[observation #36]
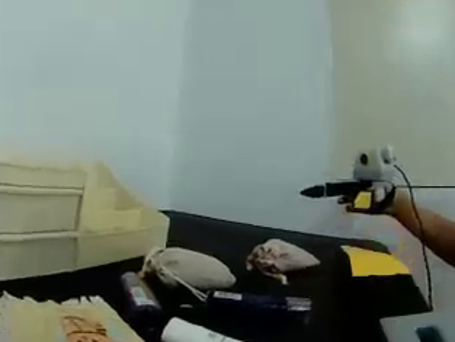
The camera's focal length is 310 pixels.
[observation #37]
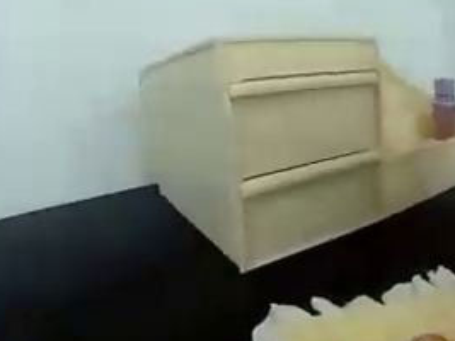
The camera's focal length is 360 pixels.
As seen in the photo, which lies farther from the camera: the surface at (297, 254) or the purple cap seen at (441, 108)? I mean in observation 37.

Farther: the purple cap seen at (441, 108)

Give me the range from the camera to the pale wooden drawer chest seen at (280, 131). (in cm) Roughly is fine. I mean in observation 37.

About 22 cm.

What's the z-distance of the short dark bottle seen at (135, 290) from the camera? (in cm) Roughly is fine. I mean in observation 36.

It's roughly 30 cm from the lens.

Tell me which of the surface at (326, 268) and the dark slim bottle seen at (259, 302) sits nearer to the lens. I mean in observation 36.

The dark slim bottle seen at (259, 302) is the nearer one.

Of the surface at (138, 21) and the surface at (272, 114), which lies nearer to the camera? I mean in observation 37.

The surface at (272, 114) is nearer.

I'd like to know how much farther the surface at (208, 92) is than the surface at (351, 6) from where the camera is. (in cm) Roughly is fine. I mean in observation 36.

Looks like 21 cm.

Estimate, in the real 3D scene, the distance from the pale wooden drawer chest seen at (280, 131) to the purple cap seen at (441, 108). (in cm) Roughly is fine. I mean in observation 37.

Approximately 26 cm.

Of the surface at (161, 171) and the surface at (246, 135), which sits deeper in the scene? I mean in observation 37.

That's the surface at (161, 171).

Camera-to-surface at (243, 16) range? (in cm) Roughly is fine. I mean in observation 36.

96 cm.

